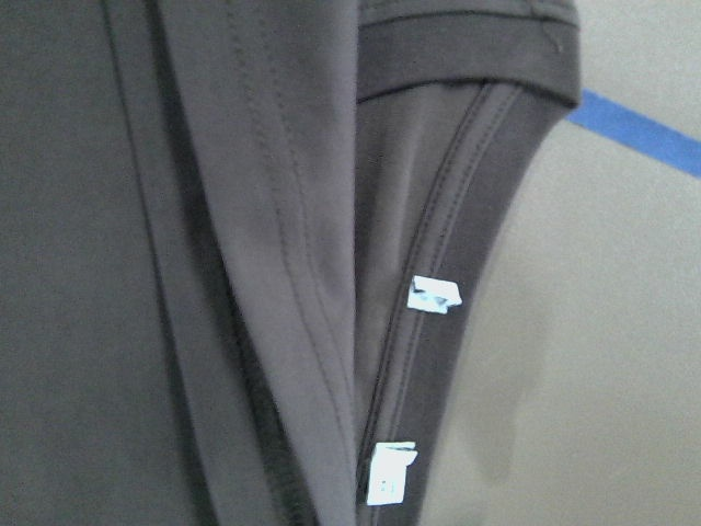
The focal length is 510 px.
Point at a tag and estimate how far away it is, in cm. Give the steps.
Position in the image: (390, 460)
Edge pixels: (389, 503), (395, 443)
Span in pixels = sqrt((395 - 389)**2 + (503 - 443)**2) = 60 px
Real span ~ 1.9 cm
Depth = focal length * real span / span in pixels = 510 * 1.9 / 60 = 16.1 cm
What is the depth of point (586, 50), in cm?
14.2
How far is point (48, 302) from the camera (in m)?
0.120
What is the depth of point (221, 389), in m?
0.133
